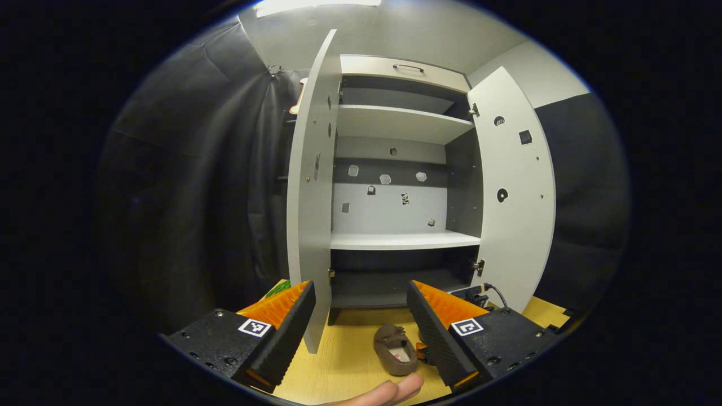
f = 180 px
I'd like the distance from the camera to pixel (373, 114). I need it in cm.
49.3 cm
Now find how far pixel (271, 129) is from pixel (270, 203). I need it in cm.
41.2 cm
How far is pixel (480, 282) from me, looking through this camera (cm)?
41.3 cm
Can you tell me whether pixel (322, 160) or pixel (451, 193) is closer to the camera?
Pixel (322, 160)
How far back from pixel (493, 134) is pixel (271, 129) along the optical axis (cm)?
35.6 cm
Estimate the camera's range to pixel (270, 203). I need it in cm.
75.1 cm
